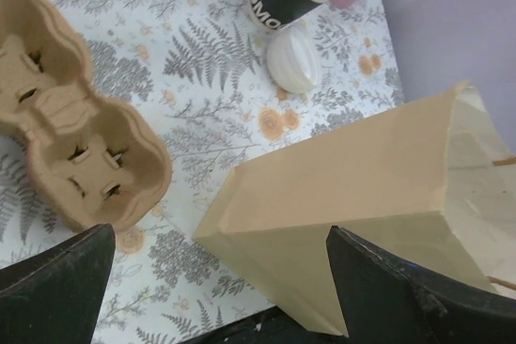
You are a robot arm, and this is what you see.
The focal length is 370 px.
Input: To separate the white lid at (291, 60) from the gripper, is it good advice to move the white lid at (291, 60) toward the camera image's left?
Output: no
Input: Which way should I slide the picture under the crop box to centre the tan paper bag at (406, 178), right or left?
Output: left
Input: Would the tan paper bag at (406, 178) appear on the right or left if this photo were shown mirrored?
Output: left
